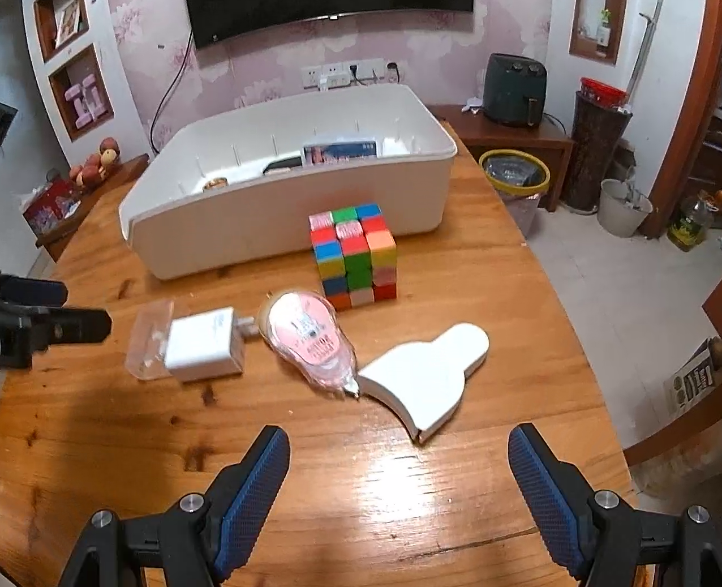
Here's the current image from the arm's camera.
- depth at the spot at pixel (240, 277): 30.7 centimeters
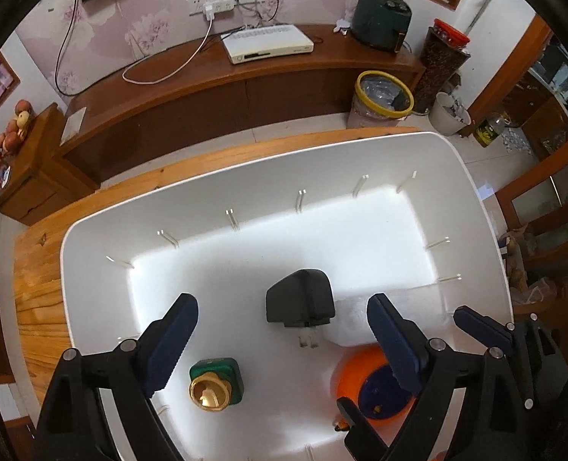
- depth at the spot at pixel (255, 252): 20.0 centimeters
